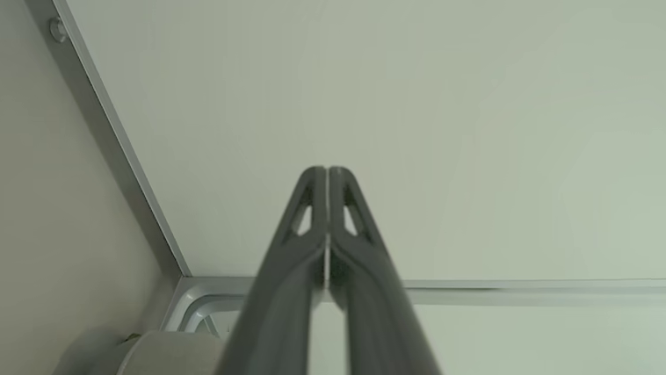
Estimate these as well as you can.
How far is point (x=111, y=151) from me, looking through this camera? Report lengths in cm. Number only. -> 78.1
Is point (x=333, y=136) or is point (x=566, y=318) the farther one from the camera? -> point (x=566, y=318)
Tell me the distance from the camera to point (x=176, y=246). Report lengths in cm. Number only. -> 88.0
How far do you reckon point (x=566, y=318) is from point (x=111, y=151)? Report lengths in cm. Number only. -> 96.0
